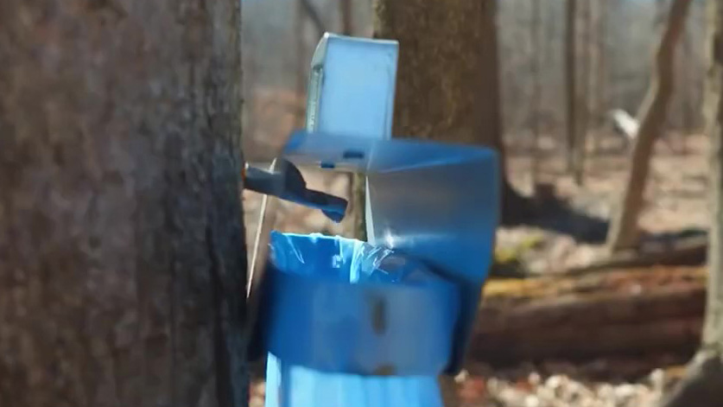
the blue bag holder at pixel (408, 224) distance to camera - 131 centimeters
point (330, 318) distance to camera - 119 centimeters
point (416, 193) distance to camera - 129 centimeters
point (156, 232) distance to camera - 121 centimeters
